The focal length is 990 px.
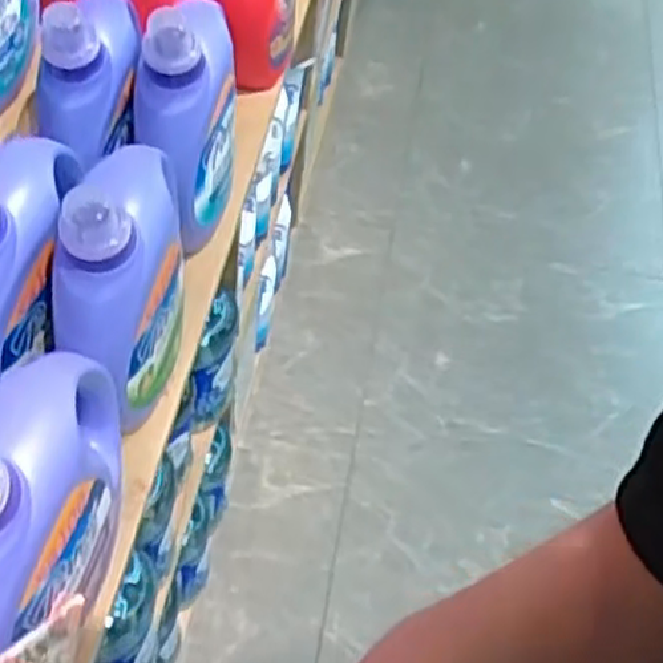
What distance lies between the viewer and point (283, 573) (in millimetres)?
1804

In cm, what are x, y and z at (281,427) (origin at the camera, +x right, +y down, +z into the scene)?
(-10.3, 19.3, 202.5)

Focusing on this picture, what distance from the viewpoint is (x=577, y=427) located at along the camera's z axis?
212.3 centimetres

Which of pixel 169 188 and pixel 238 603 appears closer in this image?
pixel 169 188

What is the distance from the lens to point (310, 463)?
1965 millimetres

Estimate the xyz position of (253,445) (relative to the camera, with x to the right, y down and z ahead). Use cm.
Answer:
(-15.6, 22.5, 196.9)

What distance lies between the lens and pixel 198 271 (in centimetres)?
121.1

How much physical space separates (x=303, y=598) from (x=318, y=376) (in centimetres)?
51.8

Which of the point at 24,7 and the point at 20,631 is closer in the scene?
the point at 20,631

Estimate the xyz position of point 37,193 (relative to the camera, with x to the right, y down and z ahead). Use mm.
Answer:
(-276, -130, 916)

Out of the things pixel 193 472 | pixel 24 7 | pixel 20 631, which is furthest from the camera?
pixel 193 472

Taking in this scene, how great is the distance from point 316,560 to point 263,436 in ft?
0.926

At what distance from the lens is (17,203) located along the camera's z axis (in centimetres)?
92.9

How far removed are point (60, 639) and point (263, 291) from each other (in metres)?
1.193

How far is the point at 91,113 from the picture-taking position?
102.6 centimetres

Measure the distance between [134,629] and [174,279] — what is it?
1.310 feet

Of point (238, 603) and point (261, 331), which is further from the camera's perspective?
point (261, 331)

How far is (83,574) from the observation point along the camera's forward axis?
2.611 ft

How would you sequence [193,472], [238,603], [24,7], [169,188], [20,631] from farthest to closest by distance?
[238,603] → [193,472] → [24,7] → [169,188] → [20,631]

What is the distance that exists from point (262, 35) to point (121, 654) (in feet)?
2.663

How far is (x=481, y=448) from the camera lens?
203.9 centimetres

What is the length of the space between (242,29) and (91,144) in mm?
353

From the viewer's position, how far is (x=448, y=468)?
6.599ft
